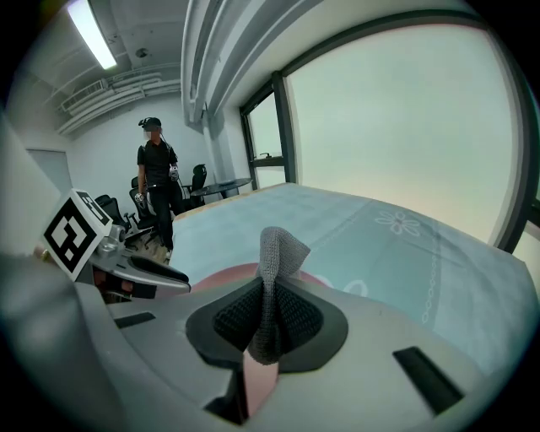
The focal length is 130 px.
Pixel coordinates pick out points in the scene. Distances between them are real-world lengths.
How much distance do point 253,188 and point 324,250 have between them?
197.1 cm

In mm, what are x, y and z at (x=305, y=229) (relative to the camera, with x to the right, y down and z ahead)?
(100, 45, 351)

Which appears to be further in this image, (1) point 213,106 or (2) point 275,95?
(1) point 213,106

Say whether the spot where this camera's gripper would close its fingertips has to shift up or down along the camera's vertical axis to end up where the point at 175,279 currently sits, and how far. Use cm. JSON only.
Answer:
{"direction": "down", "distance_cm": 3.6}

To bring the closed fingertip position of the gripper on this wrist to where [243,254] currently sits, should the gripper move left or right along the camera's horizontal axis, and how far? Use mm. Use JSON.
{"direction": "left", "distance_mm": 54}

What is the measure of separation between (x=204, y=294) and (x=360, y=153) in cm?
97.4

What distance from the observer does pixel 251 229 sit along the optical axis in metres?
0.394

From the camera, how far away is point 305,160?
43.87 inches

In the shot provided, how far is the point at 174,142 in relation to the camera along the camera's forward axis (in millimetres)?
1945

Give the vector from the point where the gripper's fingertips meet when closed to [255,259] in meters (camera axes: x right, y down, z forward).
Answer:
(-0.024, 0.046, 0.163)

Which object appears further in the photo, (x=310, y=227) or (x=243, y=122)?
(x=243, y=122)

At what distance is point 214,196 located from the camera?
2521mm

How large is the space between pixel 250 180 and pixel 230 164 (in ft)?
1.935

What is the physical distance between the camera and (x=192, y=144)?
215.5 centimetres

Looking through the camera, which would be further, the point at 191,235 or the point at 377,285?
the point at 191,235

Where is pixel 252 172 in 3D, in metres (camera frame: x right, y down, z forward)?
(-0.273, -0.680, 2.019)

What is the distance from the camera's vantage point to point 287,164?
122.1 cm

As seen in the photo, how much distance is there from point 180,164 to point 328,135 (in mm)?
2610

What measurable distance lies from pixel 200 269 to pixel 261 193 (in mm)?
575

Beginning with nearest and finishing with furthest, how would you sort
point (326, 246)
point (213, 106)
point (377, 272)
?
point (377, 272) → point (326, 246) → point (213, 106)

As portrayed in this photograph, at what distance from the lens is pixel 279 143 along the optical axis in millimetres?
1343

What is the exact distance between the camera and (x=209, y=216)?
0.532m

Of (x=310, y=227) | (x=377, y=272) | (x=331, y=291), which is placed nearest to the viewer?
(x=331, y=291)

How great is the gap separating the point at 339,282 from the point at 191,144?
2.987 m

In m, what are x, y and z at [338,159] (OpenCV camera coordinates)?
(0.507, -0.404, 0.827)

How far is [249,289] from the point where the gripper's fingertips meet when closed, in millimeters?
23

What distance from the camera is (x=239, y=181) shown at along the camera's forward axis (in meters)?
1.588
